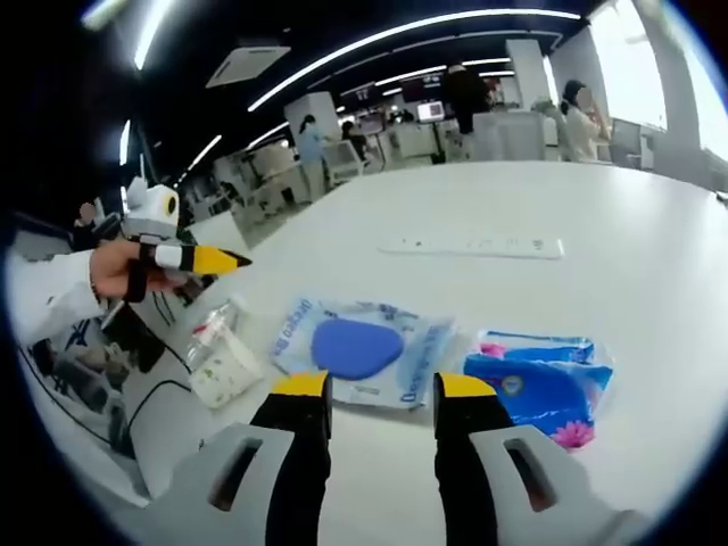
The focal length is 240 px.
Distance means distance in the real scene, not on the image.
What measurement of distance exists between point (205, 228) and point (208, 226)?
0.039 metres

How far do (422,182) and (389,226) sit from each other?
0.999 ft

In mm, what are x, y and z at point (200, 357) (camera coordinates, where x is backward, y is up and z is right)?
(-241, -125, -237)

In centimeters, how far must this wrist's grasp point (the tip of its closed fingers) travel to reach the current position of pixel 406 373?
8.2

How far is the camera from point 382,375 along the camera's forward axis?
208 millimetres

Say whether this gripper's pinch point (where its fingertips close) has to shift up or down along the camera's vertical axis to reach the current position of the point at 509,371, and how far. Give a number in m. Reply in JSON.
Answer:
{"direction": "down", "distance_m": 0.028}

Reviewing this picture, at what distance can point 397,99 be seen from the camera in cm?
327.6

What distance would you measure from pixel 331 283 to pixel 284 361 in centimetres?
15.7

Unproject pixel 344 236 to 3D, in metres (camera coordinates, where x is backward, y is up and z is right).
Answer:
(-0.523, 0.064, -0.073)

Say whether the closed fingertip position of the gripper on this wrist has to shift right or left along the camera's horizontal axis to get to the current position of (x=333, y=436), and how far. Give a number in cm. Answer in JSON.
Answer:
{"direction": "left", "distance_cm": 5.0}

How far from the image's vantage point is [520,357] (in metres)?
0.180

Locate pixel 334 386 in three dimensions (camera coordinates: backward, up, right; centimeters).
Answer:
(-20.9, -11.7, -4.1)

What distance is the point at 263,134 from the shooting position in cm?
427.3

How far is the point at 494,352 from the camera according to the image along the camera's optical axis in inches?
7.82

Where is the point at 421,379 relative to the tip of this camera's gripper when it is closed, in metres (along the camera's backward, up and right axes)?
(-0.049, -0.037, 0.024)

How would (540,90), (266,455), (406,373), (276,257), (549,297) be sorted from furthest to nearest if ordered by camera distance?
(540,90), (276,257), (549,297), (406,373), (266,455)

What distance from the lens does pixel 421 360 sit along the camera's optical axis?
0.197m

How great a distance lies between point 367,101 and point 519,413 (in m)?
3.700

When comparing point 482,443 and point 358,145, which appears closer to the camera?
point 482,443

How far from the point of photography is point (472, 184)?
58.5 centimetres

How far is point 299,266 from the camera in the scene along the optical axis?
1.524 ft

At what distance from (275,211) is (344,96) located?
2516mm

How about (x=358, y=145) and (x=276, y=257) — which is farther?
(x=358, y=145)

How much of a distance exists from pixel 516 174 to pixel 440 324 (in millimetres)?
585

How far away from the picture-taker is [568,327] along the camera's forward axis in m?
0.185

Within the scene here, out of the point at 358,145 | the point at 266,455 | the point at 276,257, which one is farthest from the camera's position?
the point at 358,145
